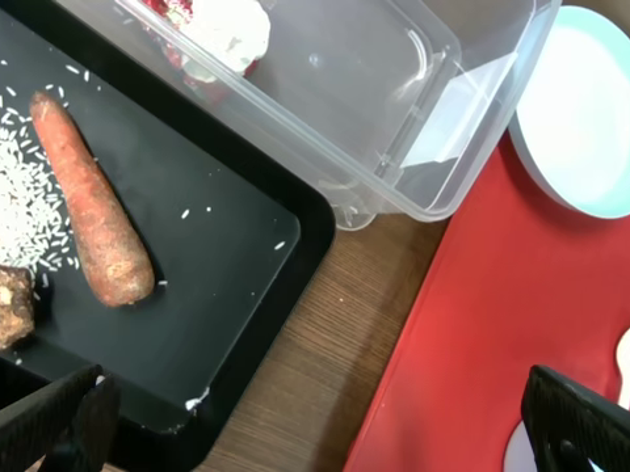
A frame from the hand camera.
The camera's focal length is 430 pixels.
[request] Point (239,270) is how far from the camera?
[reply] ~11.2in
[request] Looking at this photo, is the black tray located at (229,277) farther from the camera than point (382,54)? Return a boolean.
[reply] False
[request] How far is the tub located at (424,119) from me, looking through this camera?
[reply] ~12.5in
